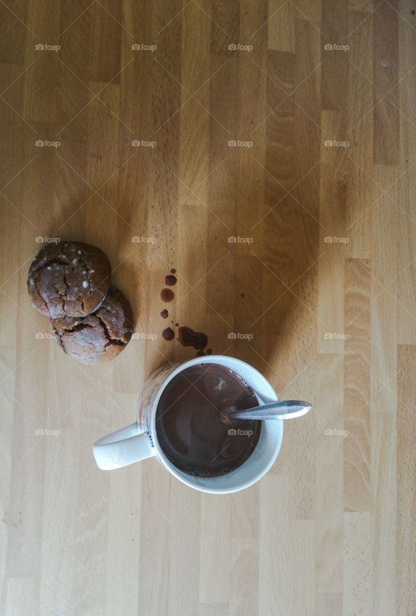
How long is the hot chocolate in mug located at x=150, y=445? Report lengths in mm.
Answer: That's around 118 mm.
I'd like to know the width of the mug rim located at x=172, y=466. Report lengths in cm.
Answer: 8.1 cm, roughly.
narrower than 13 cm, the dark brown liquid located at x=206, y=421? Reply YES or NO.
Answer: YES
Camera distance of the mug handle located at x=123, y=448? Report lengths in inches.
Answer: That's 13.0 in.
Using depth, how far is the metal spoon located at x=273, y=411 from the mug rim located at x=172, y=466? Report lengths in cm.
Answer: 6.9 cm
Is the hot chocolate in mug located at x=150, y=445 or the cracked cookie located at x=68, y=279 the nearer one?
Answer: The hot chocolate in mug is nearer.
